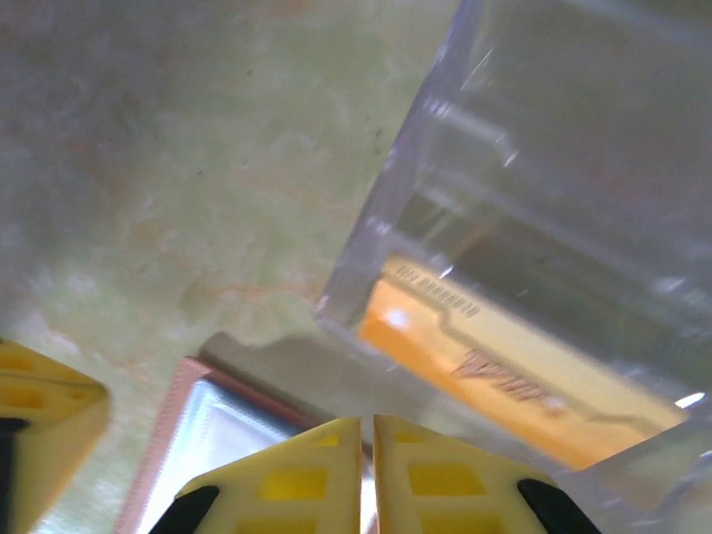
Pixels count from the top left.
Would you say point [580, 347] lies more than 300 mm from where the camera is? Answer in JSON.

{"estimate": false}

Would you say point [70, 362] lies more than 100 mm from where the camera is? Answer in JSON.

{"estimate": true}

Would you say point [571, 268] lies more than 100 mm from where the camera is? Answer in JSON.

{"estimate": true}

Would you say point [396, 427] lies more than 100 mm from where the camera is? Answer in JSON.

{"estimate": false}

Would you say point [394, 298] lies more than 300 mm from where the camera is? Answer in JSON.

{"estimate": false}

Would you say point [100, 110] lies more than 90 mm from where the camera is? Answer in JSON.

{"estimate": true}

